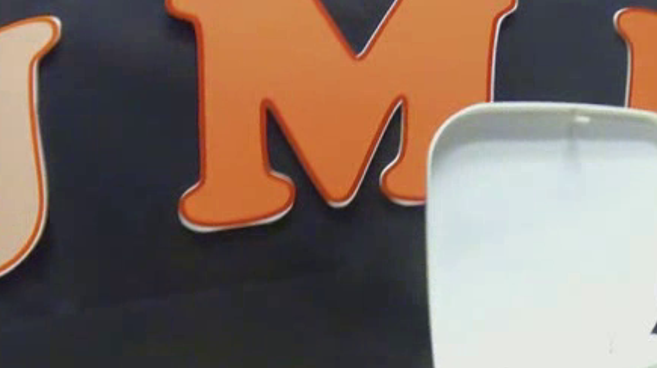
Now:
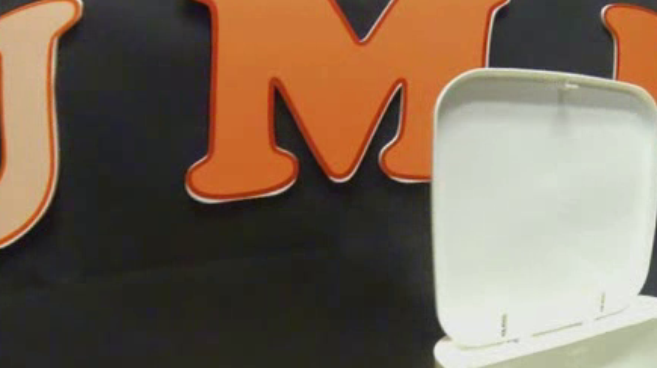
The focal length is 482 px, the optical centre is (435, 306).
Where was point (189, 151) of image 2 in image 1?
[181, 177]
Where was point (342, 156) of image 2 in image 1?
[340, 179]
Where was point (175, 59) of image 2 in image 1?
[162, 78]
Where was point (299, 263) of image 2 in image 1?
[300, 287]
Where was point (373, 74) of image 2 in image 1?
[371, 92]
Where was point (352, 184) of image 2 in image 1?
[351, 208]
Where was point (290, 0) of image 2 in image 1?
[280, 15]
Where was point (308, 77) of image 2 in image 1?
[302, 97]
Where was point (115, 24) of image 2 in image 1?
[98, 43]
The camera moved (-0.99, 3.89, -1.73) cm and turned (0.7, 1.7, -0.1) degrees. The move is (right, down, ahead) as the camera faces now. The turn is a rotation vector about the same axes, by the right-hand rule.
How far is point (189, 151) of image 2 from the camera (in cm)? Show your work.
Match in image 1: (181, 177)
Lens distortion: too large to triangulate
Depth by eye ≈ 41.5 cm
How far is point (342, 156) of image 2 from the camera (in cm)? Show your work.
Match in image 1: (340, 179)
Lens distortion: too large to triangulate
Depth by eye ≈ 49.3 cm
